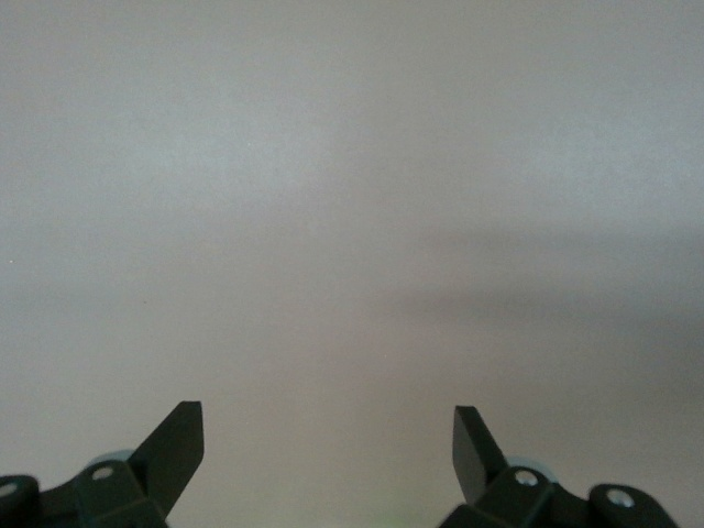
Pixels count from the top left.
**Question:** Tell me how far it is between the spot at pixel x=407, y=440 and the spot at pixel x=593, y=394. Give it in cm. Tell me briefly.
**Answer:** Estimated: 27 centimetres.

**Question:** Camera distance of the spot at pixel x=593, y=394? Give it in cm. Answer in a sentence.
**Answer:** Its depth is about 61 centimetres.

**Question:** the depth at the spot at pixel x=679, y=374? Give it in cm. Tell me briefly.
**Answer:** Around 60 centimetres.

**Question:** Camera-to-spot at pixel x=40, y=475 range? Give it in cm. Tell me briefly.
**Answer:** Roughly 65 centimetres.

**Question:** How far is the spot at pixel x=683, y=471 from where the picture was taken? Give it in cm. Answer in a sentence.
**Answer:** It's 62 centimetres away.

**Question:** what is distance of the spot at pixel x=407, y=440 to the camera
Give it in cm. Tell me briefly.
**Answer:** 62 centimetres, roughly.

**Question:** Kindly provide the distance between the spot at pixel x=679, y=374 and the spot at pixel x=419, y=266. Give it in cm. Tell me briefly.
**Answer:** Around 40 centimetres.

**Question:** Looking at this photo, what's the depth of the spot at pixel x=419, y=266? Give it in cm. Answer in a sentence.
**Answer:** I'd estimate 59 centimetres.

